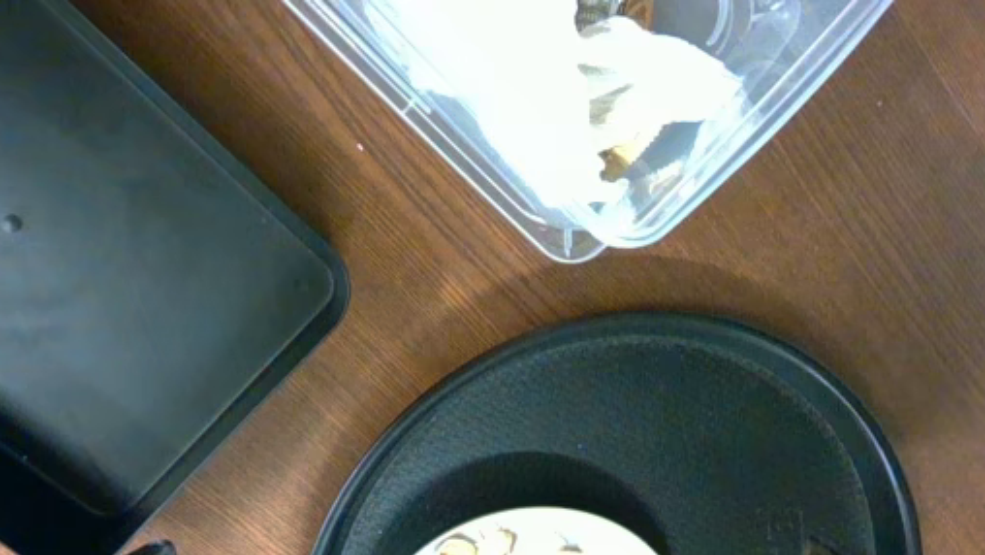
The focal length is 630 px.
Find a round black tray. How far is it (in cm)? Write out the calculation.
Location: (656, 420)
Opposite edges: (333, 507), (909, 504)
Size in the image = √((909 − 333)² + (507 − 504)²) = 576 px
Physical size ≈ 33.1 cm
Distance from the camera = focal length × physical size / size in the image = 630 × 33.1 / 576 = 36.2 cm
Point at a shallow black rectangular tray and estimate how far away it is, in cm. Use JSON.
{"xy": [113, 292], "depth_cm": 29.2}
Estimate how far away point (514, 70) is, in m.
0.27
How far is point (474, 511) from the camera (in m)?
0.34
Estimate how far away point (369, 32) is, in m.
0.29
